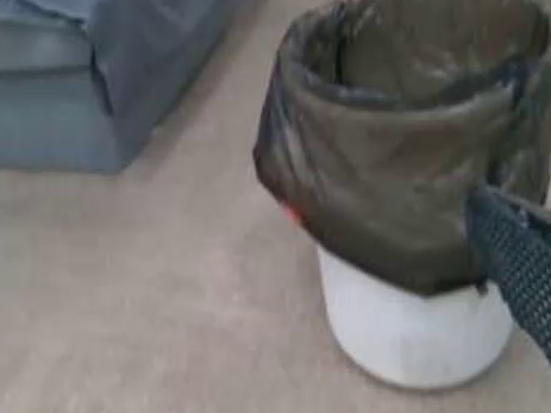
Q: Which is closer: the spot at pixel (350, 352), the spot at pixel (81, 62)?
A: The spot at pixel (350, 352).
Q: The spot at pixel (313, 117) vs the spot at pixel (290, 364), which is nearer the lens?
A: The spot at pixel (313, 117).
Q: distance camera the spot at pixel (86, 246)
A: 0.870 m.
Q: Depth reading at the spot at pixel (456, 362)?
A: 0.591 m.
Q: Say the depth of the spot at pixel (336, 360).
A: 0.662 m.
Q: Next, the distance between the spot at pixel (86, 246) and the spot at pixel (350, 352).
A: 0.441 m.
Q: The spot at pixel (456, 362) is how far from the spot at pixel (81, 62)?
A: 0.618 m.
